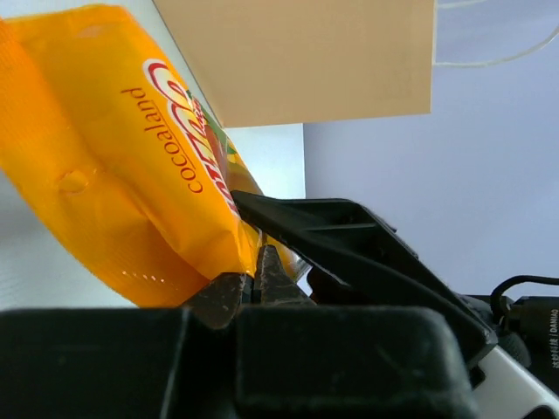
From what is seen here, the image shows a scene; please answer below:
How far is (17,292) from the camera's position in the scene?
0.828 ft

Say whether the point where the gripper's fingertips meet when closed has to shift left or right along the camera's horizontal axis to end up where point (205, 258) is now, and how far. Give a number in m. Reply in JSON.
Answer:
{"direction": "left", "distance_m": 0.018}

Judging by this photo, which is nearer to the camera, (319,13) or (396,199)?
(319,13)

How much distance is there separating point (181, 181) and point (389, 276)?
3.63 inches

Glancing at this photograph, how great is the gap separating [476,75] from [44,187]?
78.2 centimetres

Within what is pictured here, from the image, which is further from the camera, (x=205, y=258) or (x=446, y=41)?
(x=446, y=41)

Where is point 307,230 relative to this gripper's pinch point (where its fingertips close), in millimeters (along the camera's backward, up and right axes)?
(-10, 9, 21)

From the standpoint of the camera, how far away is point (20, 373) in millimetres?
31

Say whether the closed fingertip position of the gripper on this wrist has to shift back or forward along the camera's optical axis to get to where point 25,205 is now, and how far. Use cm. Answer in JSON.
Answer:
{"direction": "forward", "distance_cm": 10.5}

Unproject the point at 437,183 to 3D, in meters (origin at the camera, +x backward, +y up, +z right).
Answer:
(-0.747, 0.064, 0.360)

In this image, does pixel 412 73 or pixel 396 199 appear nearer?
pixel 412 73

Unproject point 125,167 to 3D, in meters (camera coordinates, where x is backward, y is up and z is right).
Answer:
(-0.117, 0.016, -0.050)

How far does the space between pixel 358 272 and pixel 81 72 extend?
0.13 m

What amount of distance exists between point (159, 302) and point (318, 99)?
1.083 ft

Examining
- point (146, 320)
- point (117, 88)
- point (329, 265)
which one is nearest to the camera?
point (146, 320)

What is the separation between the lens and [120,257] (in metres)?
0.12

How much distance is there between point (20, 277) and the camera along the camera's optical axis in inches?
9.99

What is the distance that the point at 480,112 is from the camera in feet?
2.24

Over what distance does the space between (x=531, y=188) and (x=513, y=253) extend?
141 mm

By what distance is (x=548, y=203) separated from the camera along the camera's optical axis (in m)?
0.67

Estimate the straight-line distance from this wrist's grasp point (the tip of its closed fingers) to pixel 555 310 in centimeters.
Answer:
15.8

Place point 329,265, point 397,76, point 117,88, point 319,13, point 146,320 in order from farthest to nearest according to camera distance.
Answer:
point 397,76, point 319,13, point 329,265, point 117,88, point 146,320

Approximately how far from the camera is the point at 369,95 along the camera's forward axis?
0.37 m

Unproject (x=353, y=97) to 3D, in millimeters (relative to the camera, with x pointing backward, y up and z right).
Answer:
(-378, 128, 89)

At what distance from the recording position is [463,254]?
29.84 inches

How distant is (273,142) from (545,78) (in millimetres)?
516

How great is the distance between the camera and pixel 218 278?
0.333 ft
